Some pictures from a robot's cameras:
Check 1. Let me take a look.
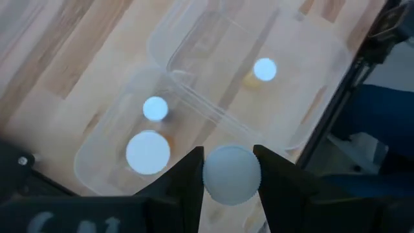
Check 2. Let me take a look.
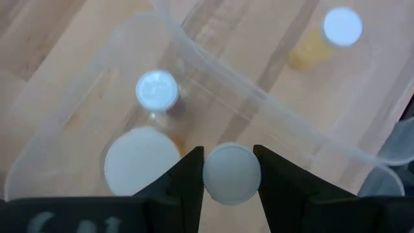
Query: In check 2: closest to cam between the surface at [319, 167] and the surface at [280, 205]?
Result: The surface at [280, 205].
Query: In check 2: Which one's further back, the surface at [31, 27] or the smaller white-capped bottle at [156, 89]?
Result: The surface at [31, 27].
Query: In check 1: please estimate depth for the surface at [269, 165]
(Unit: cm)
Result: About 8 cm.
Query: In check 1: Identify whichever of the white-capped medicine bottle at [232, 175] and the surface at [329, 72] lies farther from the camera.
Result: The surface at [329, 72].
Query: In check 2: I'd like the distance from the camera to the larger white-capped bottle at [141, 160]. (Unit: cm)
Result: About 12 cm.
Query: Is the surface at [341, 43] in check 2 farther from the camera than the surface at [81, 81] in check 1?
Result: No.
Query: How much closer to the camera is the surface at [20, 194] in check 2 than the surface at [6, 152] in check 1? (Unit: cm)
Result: 6 cm.
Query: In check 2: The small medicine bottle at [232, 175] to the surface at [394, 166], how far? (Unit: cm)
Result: About 21 cm.
